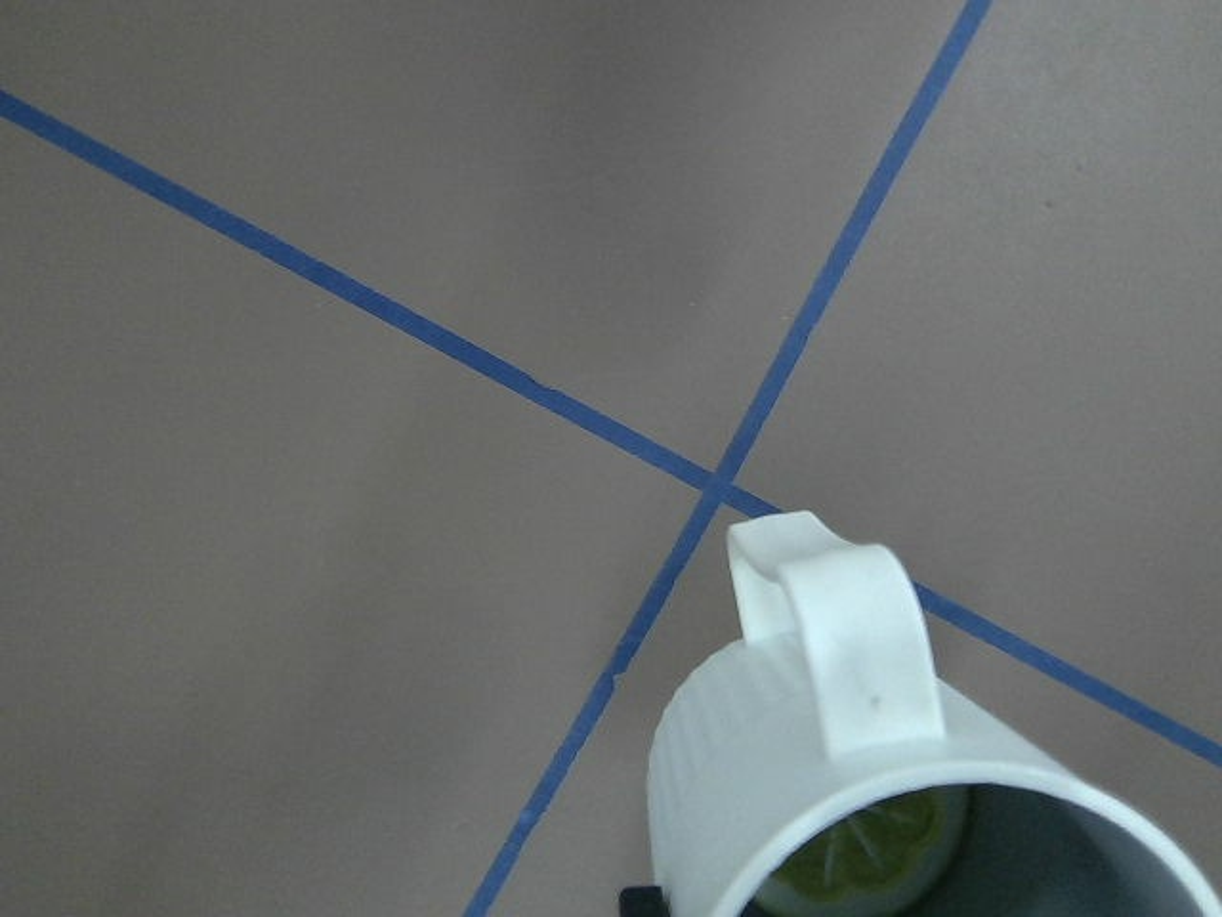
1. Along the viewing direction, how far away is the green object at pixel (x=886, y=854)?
19.7 cm
